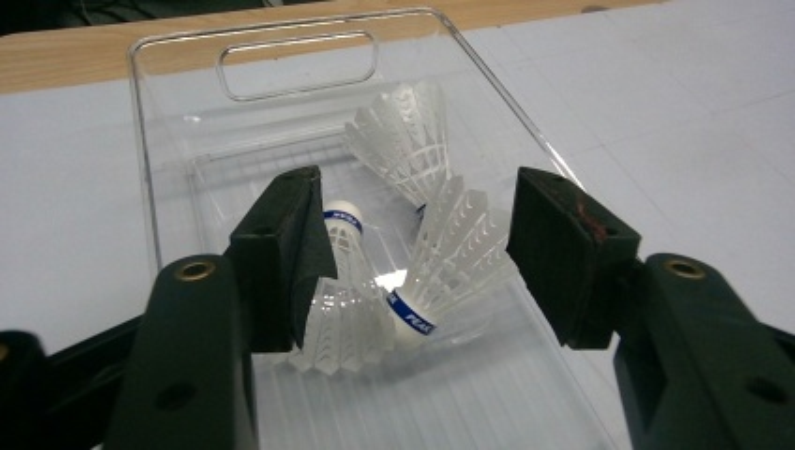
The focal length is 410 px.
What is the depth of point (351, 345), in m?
0.18
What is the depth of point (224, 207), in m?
0.23
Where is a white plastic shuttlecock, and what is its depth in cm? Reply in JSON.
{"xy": [396, 134], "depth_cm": 20.6}
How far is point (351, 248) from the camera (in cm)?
19.2
